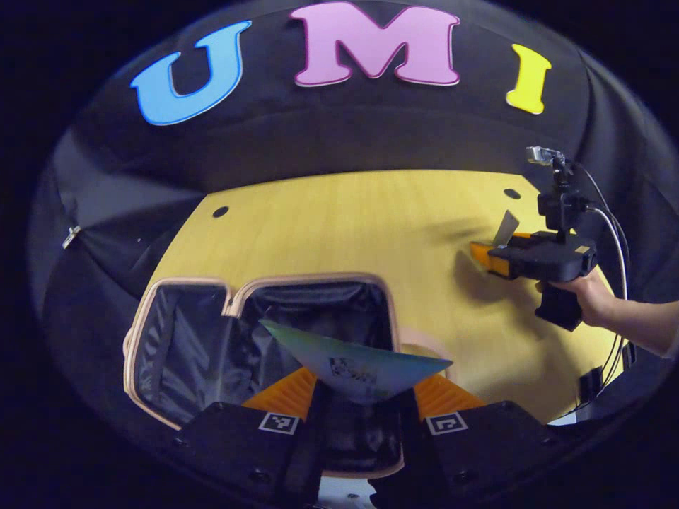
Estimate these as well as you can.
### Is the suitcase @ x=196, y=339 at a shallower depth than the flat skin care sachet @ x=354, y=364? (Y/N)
N

